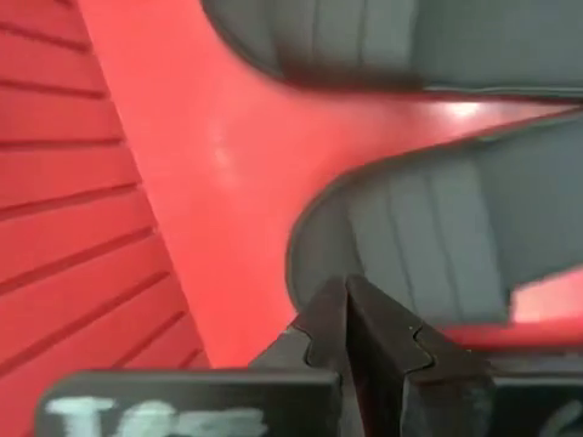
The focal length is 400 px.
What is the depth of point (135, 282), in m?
0.249
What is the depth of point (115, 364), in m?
0.219
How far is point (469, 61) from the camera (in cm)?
19.8
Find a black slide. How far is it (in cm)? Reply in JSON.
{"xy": [460, 219], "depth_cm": 18.5}
